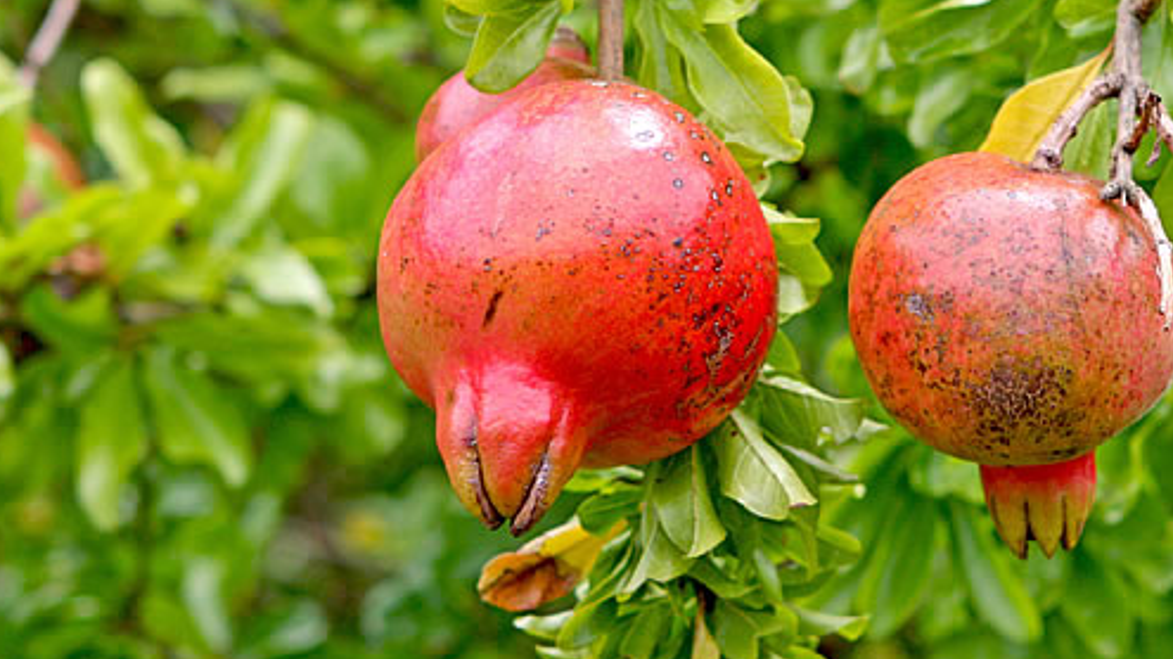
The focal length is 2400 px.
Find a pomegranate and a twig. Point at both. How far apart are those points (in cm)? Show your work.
Pomegranate: pixel (572, 290), depth ~ 49.1 cm
Twig: pixel (1131, 55), depth ~ 52.5 cm
Gap across the image ~ 13.0 cm
Depth gap = 52.5 - 49.1 = 3.4 cm
Straight-line distance = sqrt(gap across the image**2 + depth gap**2) = sqrt(13.0**2 + 3.4**2) = 13.4 cm
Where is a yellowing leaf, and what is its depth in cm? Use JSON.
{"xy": [543, 567], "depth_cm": 58.0}
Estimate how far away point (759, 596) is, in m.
0.566
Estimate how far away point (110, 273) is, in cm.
86.4
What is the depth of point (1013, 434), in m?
0.501
